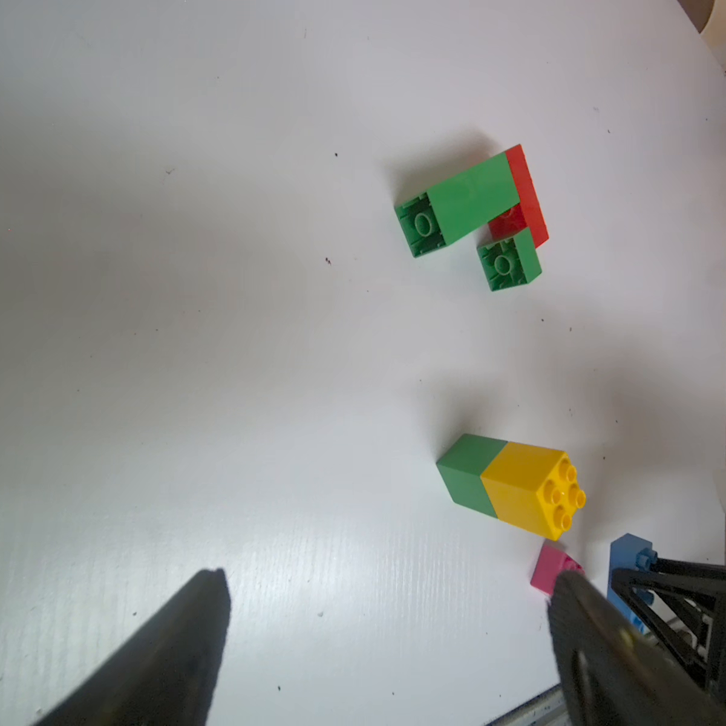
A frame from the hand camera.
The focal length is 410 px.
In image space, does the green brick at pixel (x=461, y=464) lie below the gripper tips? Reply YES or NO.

NO.

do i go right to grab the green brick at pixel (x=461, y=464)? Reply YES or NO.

YES

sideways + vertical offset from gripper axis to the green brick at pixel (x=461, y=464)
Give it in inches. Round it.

The alignment correction needed for the green brick at pixel (x=461, y=464) in the tool frame is 2 in to the right and 3 in down.

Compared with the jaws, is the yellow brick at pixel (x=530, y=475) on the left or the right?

Should be right.

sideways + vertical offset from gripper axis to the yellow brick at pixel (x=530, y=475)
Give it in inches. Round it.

It's 3 in to the right and 2 in down in the gripper's frame.

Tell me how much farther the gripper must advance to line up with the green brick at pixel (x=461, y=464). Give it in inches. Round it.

About 5 in along the axis.

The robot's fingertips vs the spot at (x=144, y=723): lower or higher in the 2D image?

In the 2D image, the robot's fingertips appear higher than the spot at (x=144, y=723).

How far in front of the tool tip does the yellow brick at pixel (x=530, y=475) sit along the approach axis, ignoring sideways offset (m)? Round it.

About 0.10 m.

